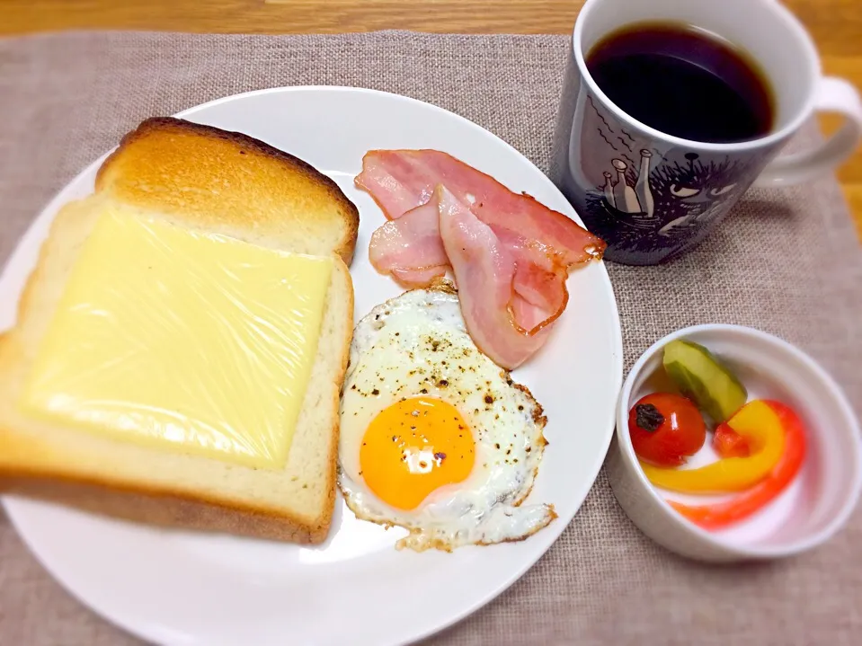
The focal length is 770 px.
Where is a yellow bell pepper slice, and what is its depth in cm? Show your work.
Location: (731, 468)
Edge pixels: (662, 488), (783, 429)
Span in the image = sqrt((783 - 662)^2 + (488 - 429)^2) = 135 px
Real span: about 4.3 cm
Distance = focal length * real span / span in the image = 770 * 4.3 / 135 = 24.5 cm
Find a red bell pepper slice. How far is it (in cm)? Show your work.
Location: (759, 490)
Edge pixels: (703, 527), (804, 432)
Span in the image = sqrt((804 - 703)^2 + (527 - 432)^2) = 139 px
Real span: about 4.4 cm
Distance = focal length * real span / span in the image = 770 * 4.4 / 139 = 24.4 cm
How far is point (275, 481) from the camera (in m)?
0.245
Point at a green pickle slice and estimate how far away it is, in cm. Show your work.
Location: (704, 379)
Edge pixels: (667, 344), (736, 411)
Span in the image = sqrt((736 - 667)^2 + (411 - 344)^2) = 96 px
Real span: about 3.1 cm
Distance = focal length * real span / span in the image = 770 * 3.1 / 96 = 24.9 cm
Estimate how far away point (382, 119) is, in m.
0.299
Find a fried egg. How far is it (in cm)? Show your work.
Location: (436, 429)
Edge pixels: (386, 302), (483, 543)
Span in the image = sqrt((483 - 386)^2 + (543 - 302)^2) = 260 px
Real span: about 8.7 cm
Distance = focal length * real span / span in the image = 770 * 8.7 / 260 = 25.8 cm
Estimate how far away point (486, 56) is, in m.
0.348
